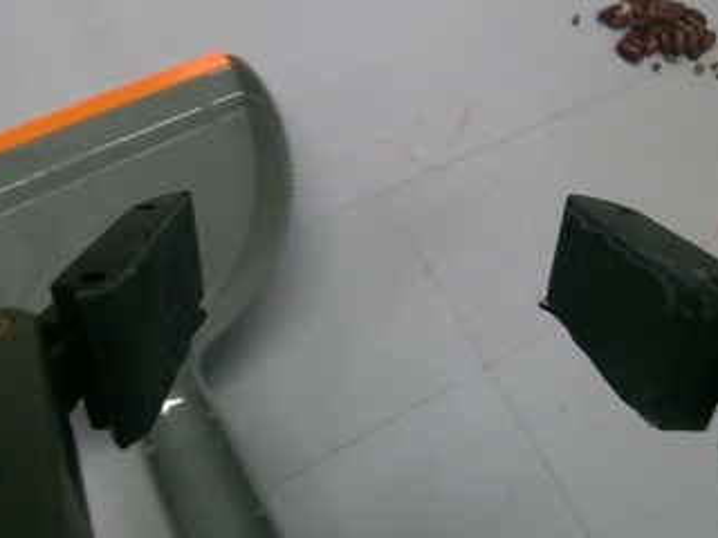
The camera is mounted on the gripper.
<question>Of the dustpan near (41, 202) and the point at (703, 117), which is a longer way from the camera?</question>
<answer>the point at (703, 117)</answer>
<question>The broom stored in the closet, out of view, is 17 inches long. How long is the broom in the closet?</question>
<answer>The broom in the closet is 17 inches long.</answer>
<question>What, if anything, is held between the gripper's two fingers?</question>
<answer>Nothing</answer>
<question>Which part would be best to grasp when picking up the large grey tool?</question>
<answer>Its handle</answer>
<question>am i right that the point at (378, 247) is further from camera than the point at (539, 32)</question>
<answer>no</answer>
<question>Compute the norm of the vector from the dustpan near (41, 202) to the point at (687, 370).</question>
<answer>0.243 m</answer>
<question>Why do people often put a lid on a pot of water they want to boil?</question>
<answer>The lid traps heat, so the water boils faster.</answer>
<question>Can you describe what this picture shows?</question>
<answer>A gripper's two dark fingers are open above a pale surface with faint lines, with a grey dustpan with an orange edge on the left and a small pile of dark red beans at the top right.</answer>
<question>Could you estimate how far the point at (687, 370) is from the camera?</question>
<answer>0.077 m</answer>
